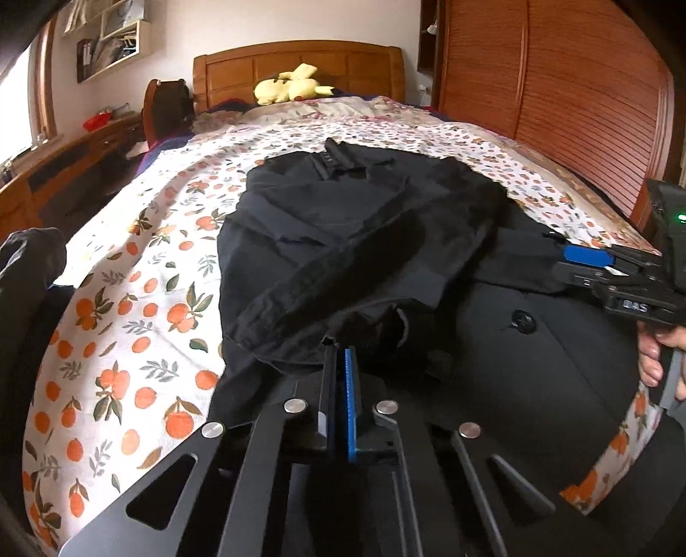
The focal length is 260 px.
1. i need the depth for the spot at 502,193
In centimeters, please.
37.1 centimeters
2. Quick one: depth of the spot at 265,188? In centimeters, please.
35.4 centimeters
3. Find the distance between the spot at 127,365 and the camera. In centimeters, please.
16.2 centimeters
